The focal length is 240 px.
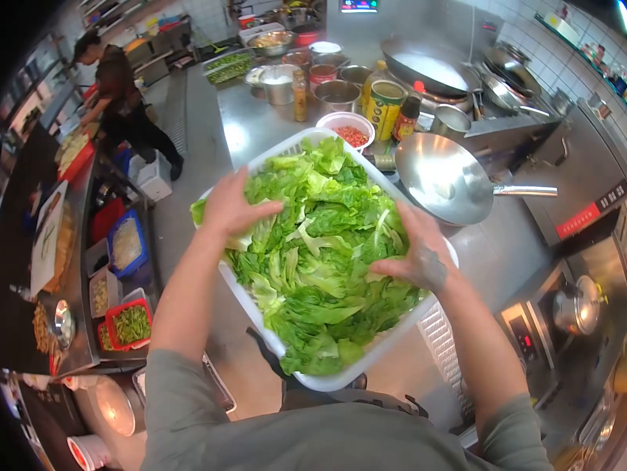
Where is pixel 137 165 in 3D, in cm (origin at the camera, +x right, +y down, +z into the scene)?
(-154.0, -60.7, 162.3)

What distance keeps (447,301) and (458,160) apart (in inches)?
16.45

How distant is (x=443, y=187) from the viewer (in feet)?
1.783

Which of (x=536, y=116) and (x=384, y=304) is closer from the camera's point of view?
(x=384, y=304)

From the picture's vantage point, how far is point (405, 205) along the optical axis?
1.197 ft

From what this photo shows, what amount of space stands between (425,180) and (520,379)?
487 mm

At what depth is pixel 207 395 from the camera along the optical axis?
225mm

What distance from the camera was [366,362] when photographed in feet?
1.211

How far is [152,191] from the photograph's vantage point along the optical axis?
162.6cm

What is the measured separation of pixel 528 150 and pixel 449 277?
1.641m

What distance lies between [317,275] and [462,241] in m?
1.672

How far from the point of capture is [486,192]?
48.4 cm

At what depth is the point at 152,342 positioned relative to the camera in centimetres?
25.0

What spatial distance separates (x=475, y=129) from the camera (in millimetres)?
820

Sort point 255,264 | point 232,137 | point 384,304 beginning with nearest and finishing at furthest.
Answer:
point 384,304 < point 255,264 < point 232,137

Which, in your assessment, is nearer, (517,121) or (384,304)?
(384,304)

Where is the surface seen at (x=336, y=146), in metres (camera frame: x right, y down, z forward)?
(0.051, -0.211, 0.547)

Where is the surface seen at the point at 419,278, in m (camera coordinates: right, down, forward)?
(0.151, 0.061, 0.322)

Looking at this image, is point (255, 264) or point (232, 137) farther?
point (232, 137)

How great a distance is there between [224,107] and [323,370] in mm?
979

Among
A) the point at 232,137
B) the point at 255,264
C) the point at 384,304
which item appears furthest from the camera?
the point at 232,137

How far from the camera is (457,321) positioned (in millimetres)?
279

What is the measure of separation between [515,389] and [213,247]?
48.3 centimetres
